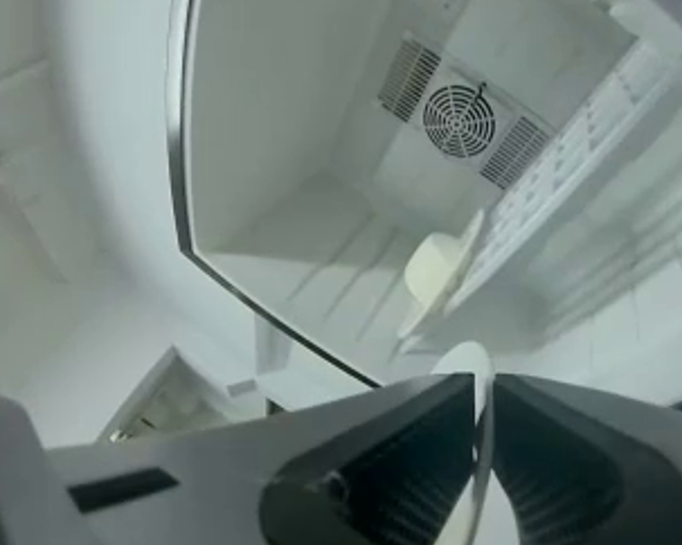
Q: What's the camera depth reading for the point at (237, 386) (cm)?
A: It's about 260.9 cm away.
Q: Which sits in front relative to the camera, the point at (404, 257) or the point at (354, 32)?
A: The point at (354, 32), I think.
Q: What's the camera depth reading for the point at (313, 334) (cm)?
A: About 36.3 cm from the camera.
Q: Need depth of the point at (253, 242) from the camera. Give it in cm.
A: Looks like 39.4 cm.
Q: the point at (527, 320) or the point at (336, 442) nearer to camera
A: Going with the point at (336, 442).
